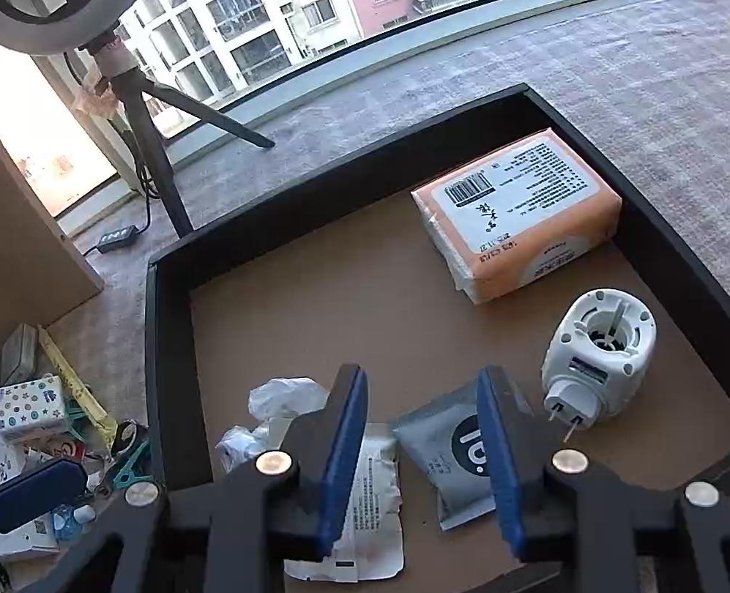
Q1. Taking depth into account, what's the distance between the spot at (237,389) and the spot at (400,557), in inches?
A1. 6.4

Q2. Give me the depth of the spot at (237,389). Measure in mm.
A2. 315

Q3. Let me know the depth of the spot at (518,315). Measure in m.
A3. 0.271

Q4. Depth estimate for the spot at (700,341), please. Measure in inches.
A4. 8.3

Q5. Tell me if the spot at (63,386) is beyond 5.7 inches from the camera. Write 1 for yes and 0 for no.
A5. 1

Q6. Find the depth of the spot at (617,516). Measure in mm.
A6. 60

